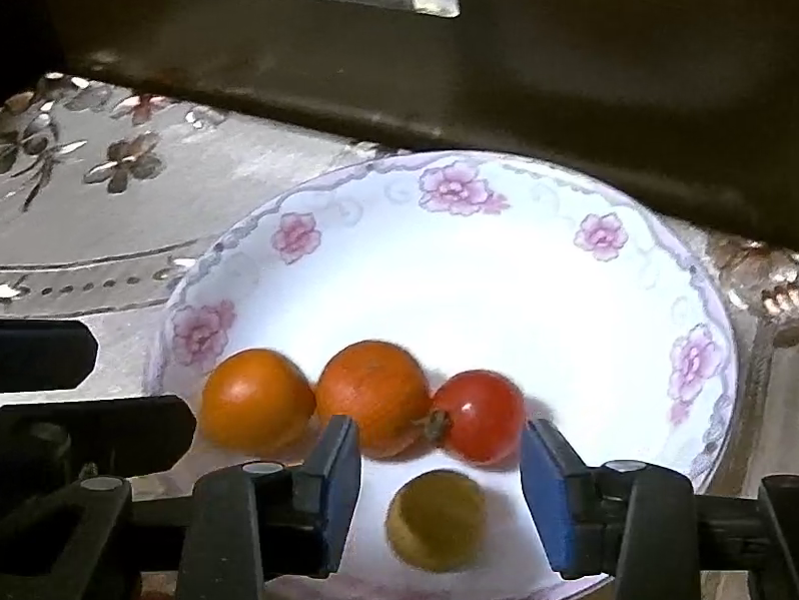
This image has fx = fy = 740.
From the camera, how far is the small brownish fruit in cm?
18.6 cm
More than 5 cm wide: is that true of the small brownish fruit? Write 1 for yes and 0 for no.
0
